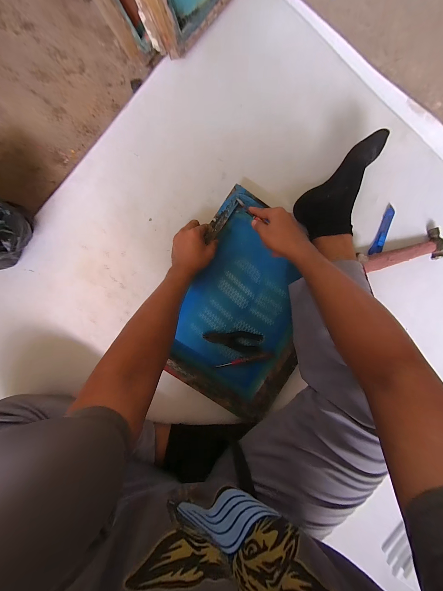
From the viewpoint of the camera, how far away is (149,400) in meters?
0.323

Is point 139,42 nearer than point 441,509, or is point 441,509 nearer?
point 441,509

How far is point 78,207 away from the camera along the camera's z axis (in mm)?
511

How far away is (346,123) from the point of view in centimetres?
53.6

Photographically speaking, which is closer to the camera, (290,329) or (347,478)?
(347,478)

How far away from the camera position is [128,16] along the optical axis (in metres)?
0.454

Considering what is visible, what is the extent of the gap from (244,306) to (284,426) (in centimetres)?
27.2

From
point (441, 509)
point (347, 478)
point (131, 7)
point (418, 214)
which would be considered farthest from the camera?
point (418, 214)

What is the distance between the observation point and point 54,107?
0.521 m

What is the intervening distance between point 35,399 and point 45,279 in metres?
0.258

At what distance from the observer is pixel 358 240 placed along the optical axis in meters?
0.581

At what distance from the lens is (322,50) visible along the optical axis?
54.2cm

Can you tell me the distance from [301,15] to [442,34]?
1.292 ft

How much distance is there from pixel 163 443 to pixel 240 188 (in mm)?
616

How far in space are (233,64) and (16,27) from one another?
50.4 cm

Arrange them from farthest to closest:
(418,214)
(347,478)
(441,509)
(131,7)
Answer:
1. (418,214)
2. (131,7)
3. (347,478)
4. (441,509)

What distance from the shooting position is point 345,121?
0.536 m

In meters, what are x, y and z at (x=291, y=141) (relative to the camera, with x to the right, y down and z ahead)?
(0.171, -0.376, 0.532)

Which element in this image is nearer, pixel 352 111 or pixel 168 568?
pixel 168 568

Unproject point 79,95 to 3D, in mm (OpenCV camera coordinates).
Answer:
(-344, -481, 527)

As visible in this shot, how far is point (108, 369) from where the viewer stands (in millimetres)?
291

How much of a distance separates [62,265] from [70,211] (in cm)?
12.7

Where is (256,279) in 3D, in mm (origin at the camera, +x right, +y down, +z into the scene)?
(89, -41, 560)
